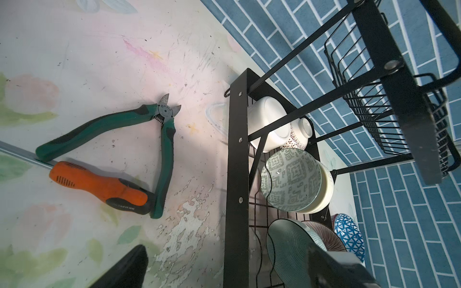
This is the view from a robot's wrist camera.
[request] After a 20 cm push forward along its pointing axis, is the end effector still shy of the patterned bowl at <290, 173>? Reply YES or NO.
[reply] YES.
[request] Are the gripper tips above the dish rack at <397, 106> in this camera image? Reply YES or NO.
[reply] NO.
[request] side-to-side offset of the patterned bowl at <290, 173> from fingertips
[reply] Right 15.2 cm.
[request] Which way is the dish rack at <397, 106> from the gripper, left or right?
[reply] Right.
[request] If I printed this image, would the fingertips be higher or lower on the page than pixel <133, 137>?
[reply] Lower.
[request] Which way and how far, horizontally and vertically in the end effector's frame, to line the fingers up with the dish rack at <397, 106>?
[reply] Right 14.6 cm, up 6.3 cm.
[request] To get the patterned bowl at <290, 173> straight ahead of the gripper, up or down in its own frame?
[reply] Down.
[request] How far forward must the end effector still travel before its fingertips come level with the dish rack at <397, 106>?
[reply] 7.5 cm.
